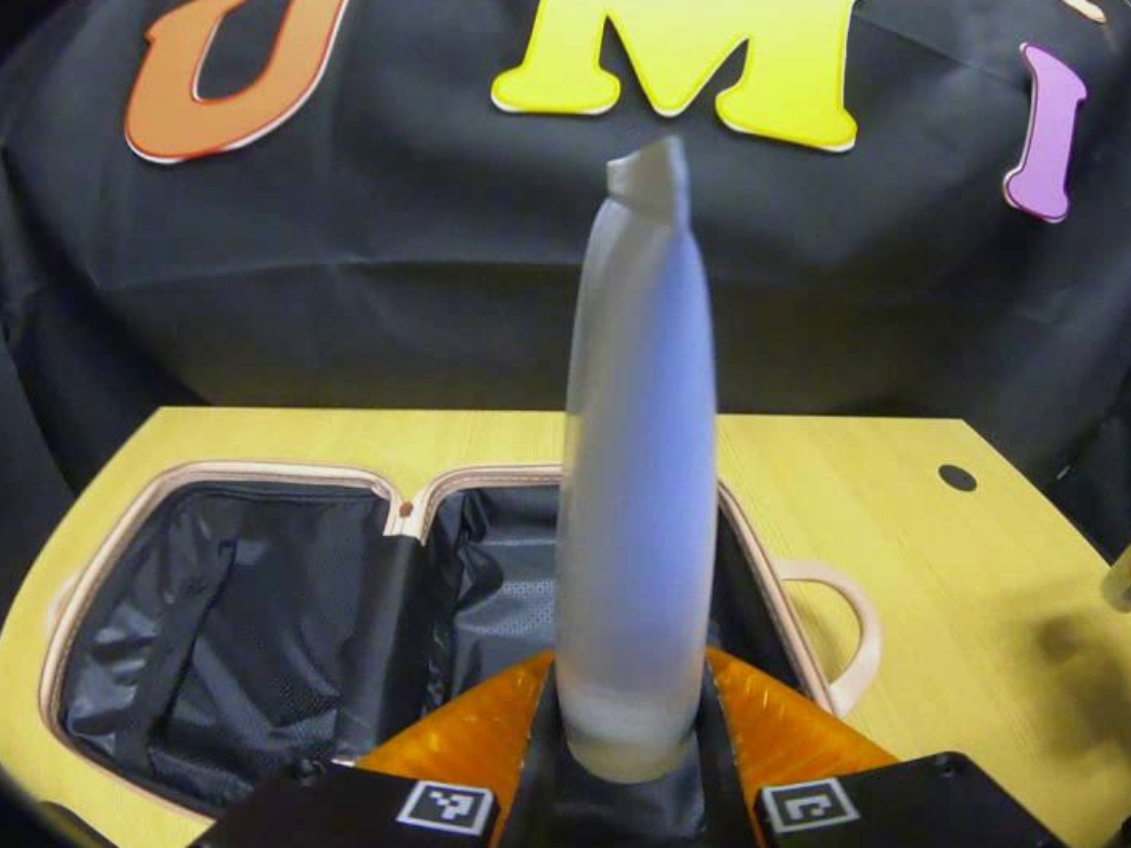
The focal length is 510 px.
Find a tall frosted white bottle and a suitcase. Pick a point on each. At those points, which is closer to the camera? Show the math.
Tall frosted white bottle: at (637, 496), depth ≈ 8.7 cm
Suitcase: at (254, 625), depth ≈ 21.2 cm
Compare the depths: 8.7 < 21.2
Closer: tall frosted white bottle
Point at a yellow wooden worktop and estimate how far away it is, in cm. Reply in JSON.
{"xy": [995, 609], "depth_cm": 35.1}
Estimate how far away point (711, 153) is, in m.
0.389
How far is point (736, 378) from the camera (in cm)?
54.7
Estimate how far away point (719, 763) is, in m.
0.080
